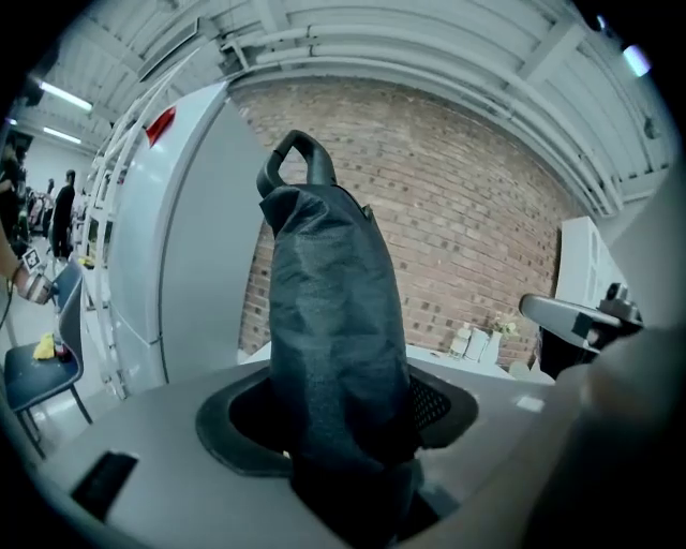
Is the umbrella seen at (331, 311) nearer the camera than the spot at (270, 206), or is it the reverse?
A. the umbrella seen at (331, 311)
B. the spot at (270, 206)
A
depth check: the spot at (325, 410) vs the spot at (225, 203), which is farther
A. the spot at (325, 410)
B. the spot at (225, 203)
B
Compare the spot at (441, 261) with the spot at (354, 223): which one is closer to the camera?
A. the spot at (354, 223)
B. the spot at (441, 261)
A
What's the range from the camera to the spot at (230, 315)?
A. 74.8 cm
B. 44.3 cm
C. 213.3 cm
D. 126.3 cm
A
